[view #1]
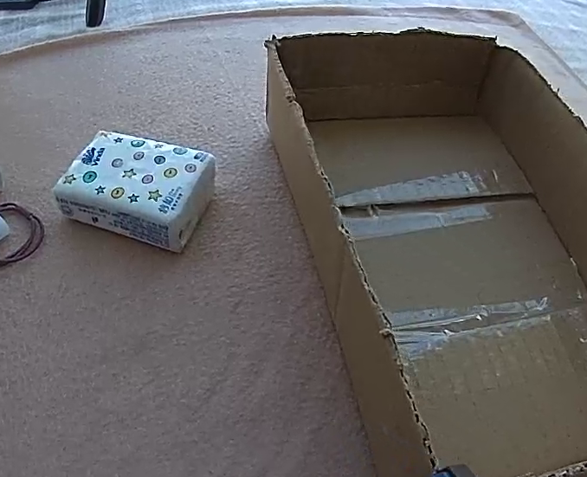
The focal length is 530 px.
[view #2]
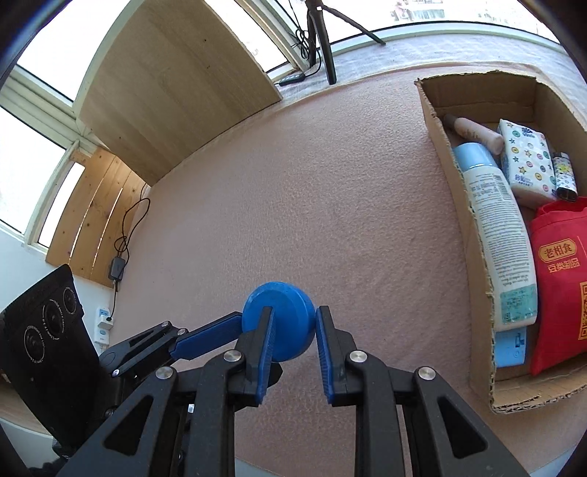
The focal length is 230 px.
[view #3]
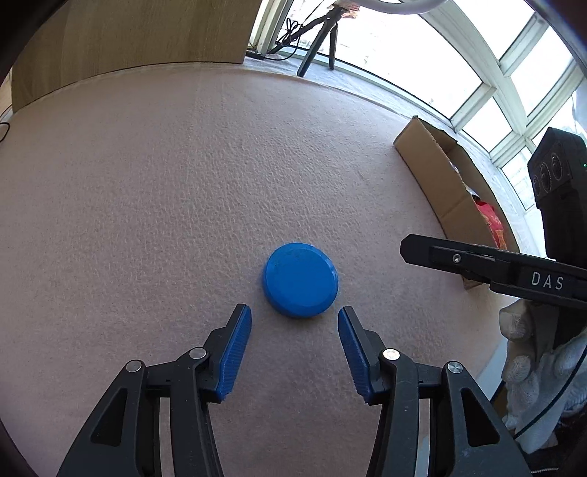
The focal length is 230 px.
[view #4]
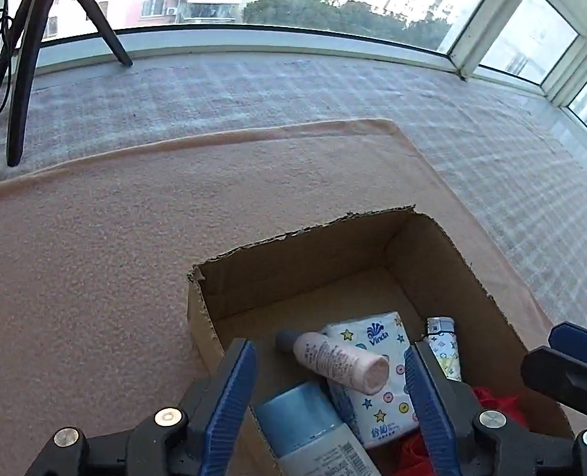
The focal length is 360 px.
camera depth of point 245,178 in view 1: 31.4cm.
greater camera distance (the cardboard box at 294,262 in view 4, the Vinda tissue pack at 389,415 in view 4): The cardboard box.
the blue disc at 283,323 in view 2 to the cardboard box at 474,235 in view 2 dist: 12.2cm.
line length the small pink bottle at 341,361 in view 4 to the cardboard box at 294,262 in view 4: 6.8cm.
